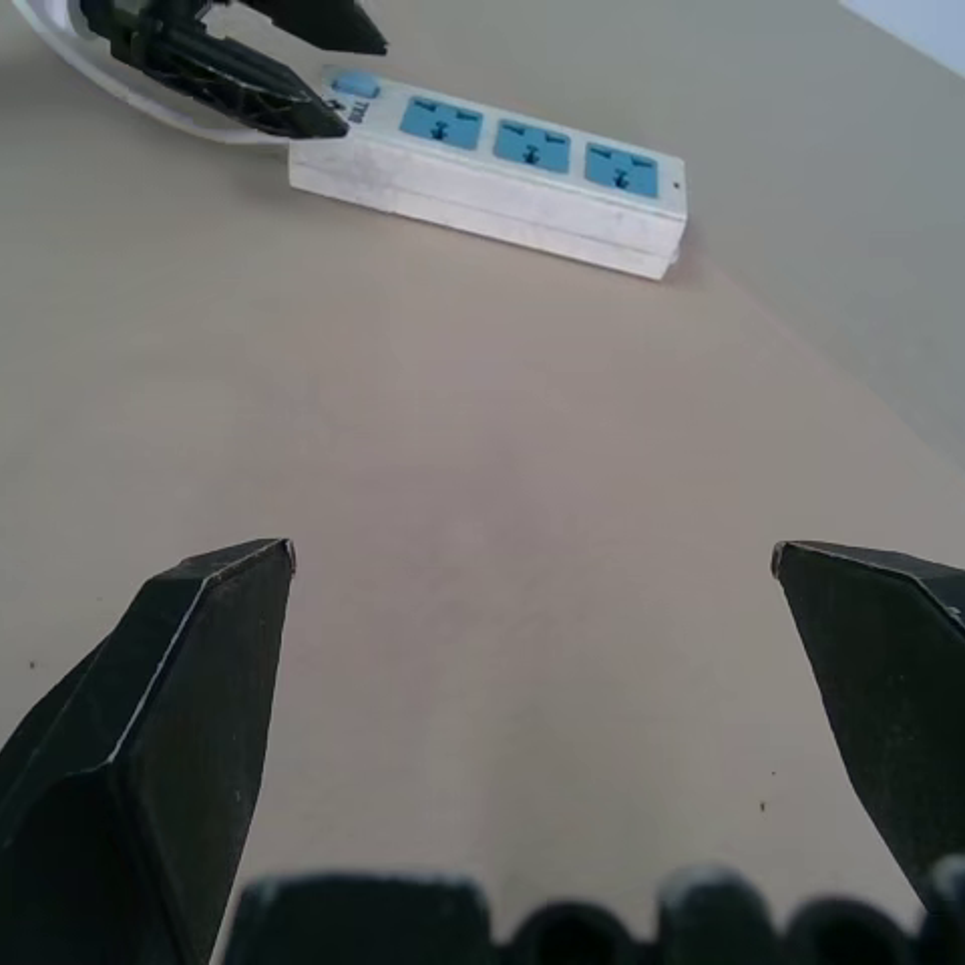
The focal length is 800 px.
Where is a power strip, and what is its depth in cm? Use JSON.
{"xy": [427, 155], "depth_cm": 33.8}
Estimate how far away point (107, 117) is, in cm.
35.9
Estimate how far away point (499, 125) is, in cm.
36.4
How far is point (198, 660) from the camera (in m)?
0.070
